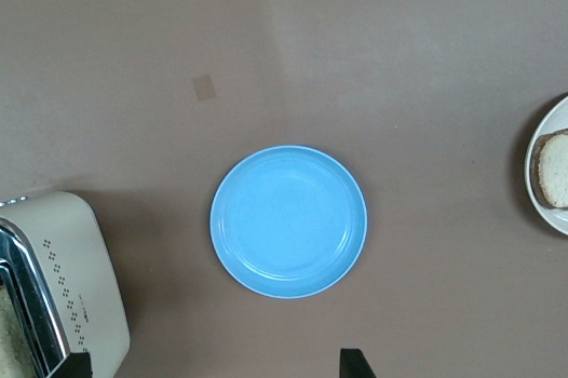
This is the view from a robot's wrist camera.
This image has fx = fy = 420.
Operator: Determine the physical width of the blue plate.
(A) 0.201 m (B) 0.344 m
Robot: A
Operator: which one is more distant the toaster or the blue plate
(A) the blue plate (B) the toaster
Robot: A
